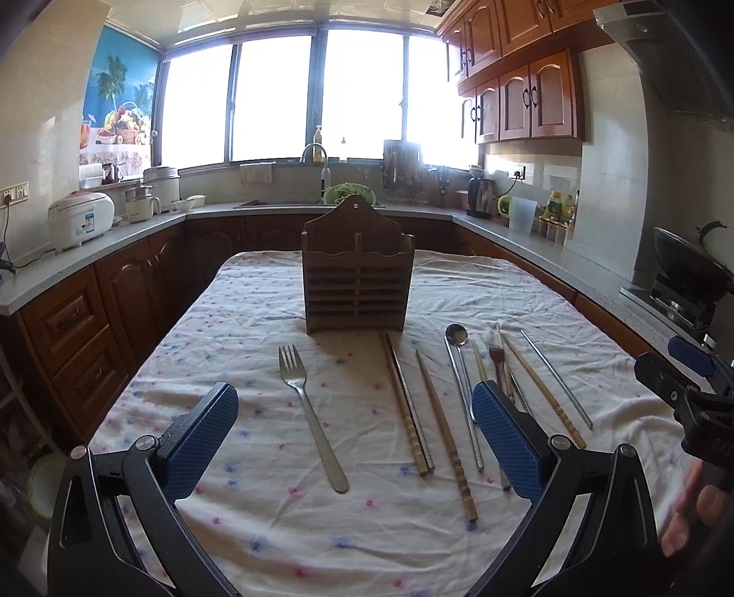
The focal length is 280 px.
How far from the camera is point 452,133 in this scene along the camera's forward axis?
1789 mm

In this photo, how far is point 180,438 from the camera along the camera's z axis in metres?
0.064

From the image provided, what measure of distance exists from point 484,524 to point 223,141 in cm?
239.3

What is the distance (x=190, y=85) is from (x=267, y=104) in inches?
29.58

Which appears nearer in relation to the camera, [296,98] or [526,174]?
[526,174]

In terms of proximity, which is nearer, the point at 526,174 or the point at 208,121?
the point at 526,174

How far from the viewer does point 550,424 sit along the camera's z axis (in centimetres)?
23.0

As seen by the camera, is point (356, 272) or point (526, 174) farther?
point (526, 174)

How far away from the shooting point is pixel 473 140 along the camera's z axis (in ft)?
4.955

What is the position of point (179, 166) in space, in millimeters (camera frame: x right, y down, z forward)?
(-1406, -1090, 1793)

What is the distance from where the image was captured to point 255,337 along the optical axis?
0.372 metres

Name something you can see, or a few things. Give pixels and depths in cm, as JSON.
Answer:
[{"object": "lone fork", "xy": [308, 413], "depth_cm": 25.4}, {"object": "tablecloth", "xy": [257, 322], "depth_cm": 40.9}, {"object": "wooden holder", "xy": [358, 276], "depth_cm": 36.5}]

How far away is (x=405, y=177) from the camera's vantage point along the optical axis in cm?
161.5

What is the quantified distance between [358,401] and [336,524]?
13.6cm

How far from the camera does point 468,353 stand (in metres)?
0.357

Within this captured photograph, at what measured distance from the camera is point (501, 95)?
1.085m

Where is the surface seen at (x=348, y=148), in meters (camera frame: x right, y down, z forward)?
(-0.031, -1.106, 1.836)

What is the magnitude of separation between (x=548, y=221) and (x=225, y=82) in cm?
235.8
